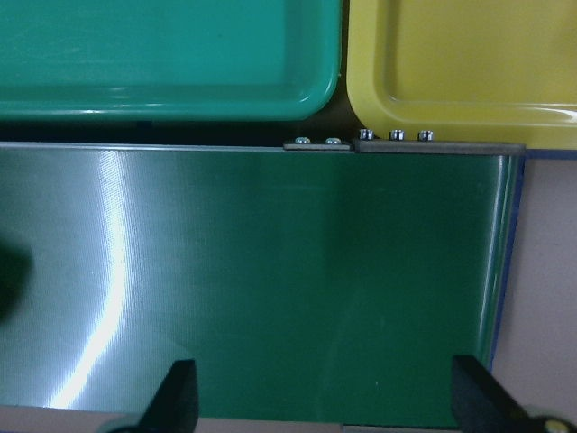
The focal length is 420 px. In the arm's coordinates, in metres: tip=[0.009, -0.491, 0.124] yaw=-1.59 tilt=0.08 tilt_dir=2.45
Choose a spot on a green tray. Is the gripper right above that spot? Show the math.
Green tray: at (106, 59)
Where the gripper would land: (319, 307)
Offset right in the picture ≈ -0.129 m
Offset up in the picture ≈ 0.140 m
Picture right, in the arm's axes = (cos(yaw), sin(yaw)) = (cos(-1.59), sin(-1.59)) = (-0.019, -1.000)
Picture up, in the arm's axes = (-sin(yaw), cos(yaw)) = (1.000, -0.019)
Move = offset right * picture right + offset up * picture up = -0.129 * (-0.019, -1.000) + 0.140 * (1.000, -0.019) = (0.142, 0.126) m
New position = tip + move = (0.009, -0.491) + (0.142, 0.126) = (0.151, -0.365) m
Distance to move = sqrt(0.142^2 + 0.126^2) = 0.190 m
Lined up (within 0.02 m)? 0.190 >= 0.02, so no
